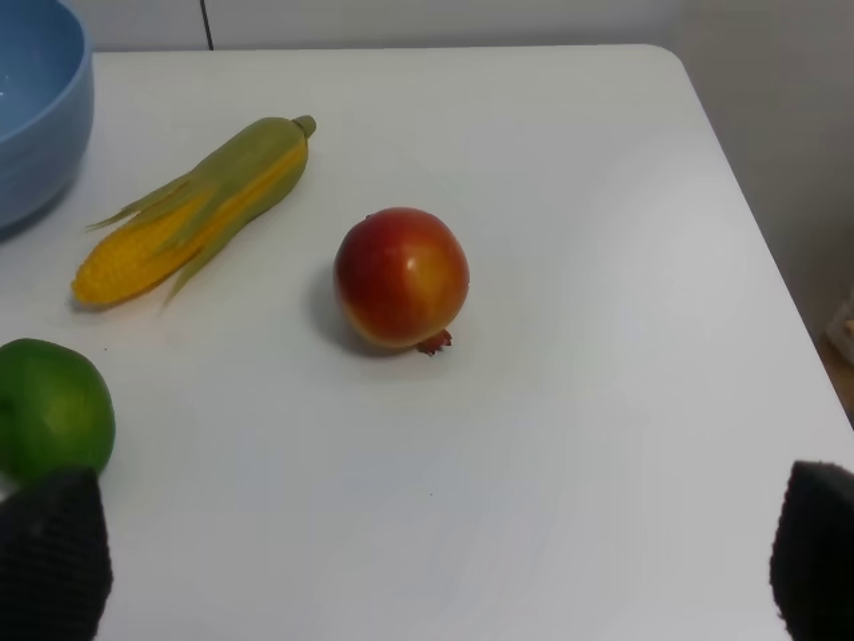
To line the lime @ (58, 421) up with the gripper, the robot's other arm would have to move it in this image to the right.
For horizontal centring in the image, the yellow corn cob @ (184, 221) has to move to the right.
In image terms, the vertical direction the yellow corn cob @ (184, 221) must move to reach the lime @ (58, 421) is down.
